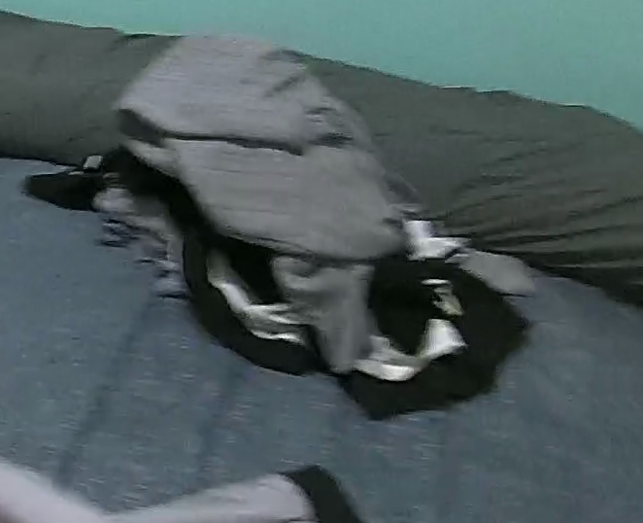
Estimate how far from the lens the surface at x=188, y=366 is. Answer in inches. Depth: 20.8 inches.
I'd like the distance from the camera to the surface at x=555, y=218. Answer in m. About 0.819 meters from the camera.
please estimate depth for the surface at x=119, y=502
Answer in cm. It's roughly 38.5 centimeters from the lens.
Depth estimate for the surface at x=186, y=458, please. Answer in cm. About 43.4 centimeters.
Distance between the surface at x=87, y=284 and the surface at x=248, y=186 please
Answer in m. I get 0.219 meters.
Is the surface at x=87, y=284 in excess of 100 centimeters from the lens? Nope
